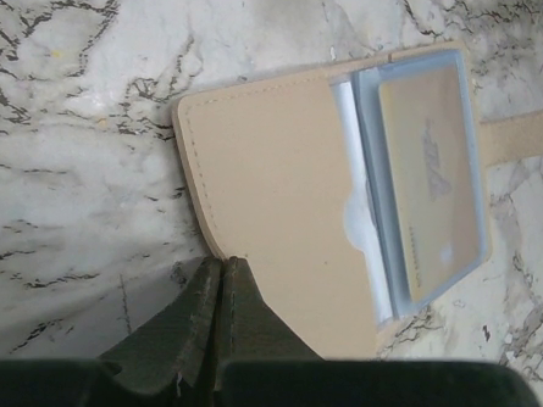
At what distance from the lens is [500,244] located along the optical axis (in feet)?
0.903

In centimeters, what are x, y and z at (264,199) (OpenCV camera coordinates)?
(-0.2, -0.1, 16.0)

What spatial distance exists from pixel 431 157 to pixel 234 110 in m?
0.097

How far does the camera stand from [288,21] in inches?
6.75

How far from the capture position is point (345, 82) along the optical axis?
18.4 cm

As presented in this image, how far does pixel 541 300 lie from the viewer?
0.311 metres

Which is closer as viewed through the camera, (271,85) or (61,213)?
(61,213)

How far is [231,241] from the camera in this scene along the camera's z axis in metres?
0.153

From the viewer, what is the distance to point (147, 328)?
0.093 metres

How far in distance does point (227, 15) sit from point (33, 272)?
0.090 meters

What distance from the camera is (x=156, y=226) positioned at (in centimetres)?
14.1

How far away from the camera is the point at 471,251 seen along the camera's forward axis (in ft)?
0.784

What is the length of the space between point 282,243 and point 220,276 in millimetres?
40

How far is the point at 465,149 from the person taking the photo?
0.232 metres

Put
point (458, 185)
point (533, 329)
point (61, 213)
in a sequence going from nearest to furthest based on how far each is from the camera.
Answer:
point (61, 213) < point (458, 185) < point (533, 329)

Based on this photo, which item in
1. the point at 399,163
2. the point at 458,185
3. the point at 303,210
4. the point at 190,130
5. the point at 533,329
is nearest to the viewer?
the point at 190,130

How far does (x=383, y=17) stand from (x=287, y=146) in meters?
0.078

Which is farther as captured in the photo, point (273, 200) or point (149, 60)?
point (273, 200)

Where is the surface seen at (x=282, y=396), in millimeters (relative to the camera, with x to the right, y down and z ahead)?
(1, 12, 32)

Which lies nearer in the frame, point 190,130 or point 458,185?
point 190,130

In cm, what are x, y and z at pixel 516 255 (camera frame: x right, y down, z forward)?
(13.2, 2.8, 28.9)

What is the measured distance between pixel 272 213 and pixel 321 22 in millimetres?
70

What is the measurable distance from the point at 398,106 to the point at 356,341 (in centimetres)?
8.8
